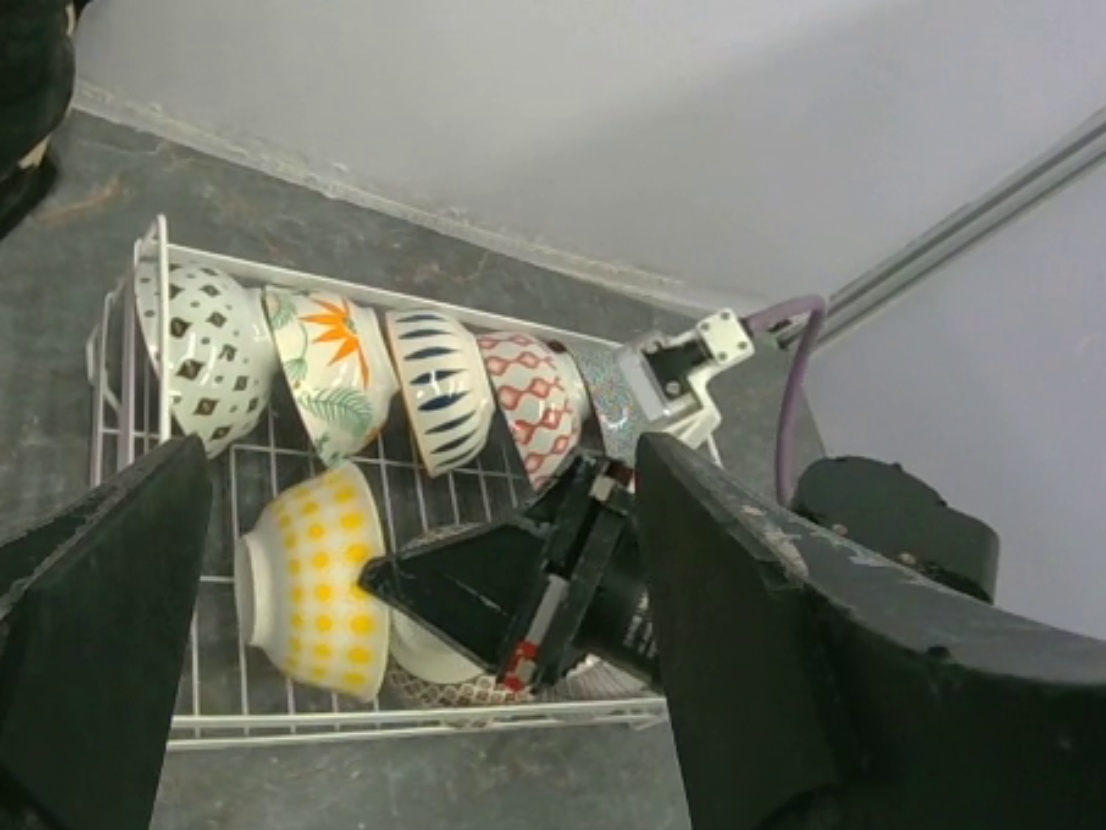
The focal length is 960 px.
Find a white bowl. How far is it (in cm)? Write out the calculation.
Pixel: (448, 394)
Edge pixels: (424, 311), (466, 461)
Apparent size = √((466 − 424)² + (461 − 311)²) = 156 px
Real size ≈ 9.7 cm
Distance from the camera = focal length × real size / apparent size = 960 × 9.7 / 156 = 59.7 cm
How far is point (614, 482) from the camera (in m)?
0.378
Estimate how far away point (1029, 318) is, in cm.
89.9
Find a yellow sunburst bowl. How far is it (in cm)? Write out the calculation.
Pixel: (323, 631)
Edge pixels: (303, 485), (318, 685)
Apparent size = √((318 − 303)² + (685 − 485)²) = 201 px
Real size ≈ 9.3 cm
Distance from the camera = focal length × real size / apparent size = 960 × 9.3 / 201 = 44.4 cm
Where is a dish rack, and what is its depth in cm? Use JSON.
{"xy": [240, 699], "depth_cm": 53.5}
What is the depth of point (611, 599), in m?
0.375
